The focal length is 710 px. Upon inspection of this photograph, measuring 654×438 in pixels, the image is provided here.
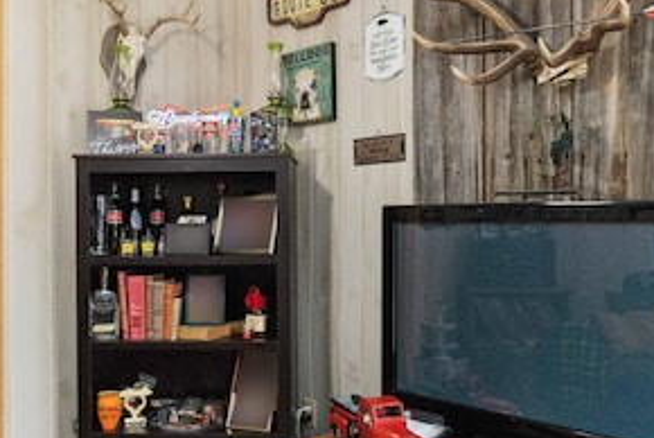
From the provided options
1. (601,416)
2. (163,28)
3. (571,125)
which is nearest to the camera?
(601,416)

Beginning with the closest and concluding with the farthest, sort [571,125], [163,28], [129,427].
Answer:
1. [571,125]
2. [129,427]
3. [163,28]

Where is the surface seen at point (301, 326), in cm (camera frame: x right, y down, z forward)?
(-11, 43, 282)

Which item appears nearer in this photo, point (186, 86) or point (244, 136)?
point (244, 136)

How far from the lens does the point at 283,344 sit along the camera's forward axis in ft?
8.10

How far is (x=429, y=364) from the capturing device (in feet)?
6.69

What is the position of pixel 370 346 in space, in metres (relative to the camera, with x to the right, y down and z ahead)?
(0.16, 0.47, 2.56)

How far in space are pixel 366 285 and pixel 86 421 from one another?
1.11m

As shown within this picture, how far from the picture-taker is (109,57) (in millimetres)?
2850

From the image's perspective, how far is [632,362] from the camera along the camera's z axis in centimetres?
162

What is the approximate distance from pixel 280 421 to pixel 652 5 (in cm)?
171

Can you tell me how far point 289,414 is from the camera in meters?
2.48

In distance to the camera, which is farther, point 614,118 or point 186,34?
point 186,34

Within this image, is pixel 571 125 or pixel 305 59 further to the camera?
pixel 305 59

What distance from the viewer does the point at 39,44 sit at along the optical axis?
2.69 metres

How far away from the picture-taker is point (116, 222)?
2.56 m

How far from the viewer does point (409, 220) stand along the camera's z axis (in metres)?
2.11

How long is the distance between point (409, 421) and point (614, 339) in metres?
0.68

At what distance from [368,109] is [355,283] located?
63 centimetres

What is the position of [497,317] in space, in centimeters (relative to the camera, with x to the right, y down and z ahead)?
(45, 26, 188)

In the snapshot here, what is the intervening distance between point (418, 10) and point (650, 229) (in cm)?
118

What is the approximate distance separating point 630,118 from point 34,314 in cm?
214

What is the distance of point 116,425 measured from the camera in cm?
254
